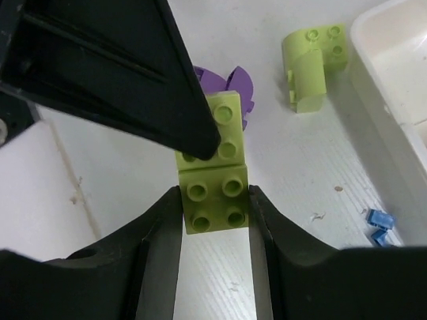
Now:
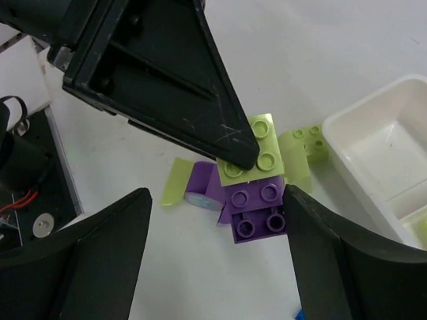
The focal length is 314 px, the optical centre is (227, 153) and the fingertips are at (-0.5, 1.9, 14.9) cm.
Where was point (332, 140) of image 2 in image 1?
[359, 47]
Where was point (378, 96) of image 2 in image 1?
out of view
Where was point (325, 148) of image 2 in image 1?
[345, 57]
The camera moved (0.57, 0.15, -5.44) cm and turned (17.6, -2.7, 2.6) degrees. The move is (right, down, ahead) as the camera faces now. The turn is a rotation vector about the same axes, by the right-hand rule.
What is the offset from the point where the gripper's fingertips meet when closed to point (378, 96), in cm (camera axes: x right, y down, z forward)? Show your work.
Same point in image 1: out of view, so can't triangulate
Depth ≈ 26.4 cm
Right of the camera = (x − centre x) × depth ÷ focal length = (378 − 227) × 26.4 ÷ 314 = 12.7 cm
Down from the camera = (y − centre y) × depth ÷ focal length = (96 − 153) × 26.4 ÷ 314 = -4.8 cm
From the fingertips = (right, down, depth) − fingertips = (12.7, -4.8, 26.4) − (-0.5, 1.9, 14.9) = (13.2, -6.7, 11.5) cm
Would the fingertips close on that exact spot? no
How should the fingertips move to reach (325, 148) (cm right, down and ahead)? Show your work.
Same point in image 1: (345, 57)
Lens distortion: small
Corrected for the turn = (345, 57) rotated by (-17.6, 2.7, -2.6) degrees = (354, 150)
Disparity in x = 354 − 325 = 29 px
Pixels from centre = 354 − 227 = 127 px
Depth = (focal length × move right − pixels from centre × move ahead) ÷ disparity = (314 × 0.57 − 127 × (-5.44)) ÷ 29 = (178.98 − (-690.88)) ÷ 29 = 869.86 ÷ 29 = 30.0 cm
Right of the camera = (x − centre x) × depth ÷ focal length = (325 − 227) × 30.0 ÷ 314 = 9.4 cm
Down from the camera = (y − centre y) × depth ÷ focal length = (148 − 153) × 30.0 ÷ 314 = -0.5 cm
From the fingertips = (right, down, depth) − fingertips = (9.4, -0.5, 30.0) − (-0.5, 1.9, 14.9) = (9.9, -2.4, 15.1) cm
Would the fingertips close on that exact spot? no
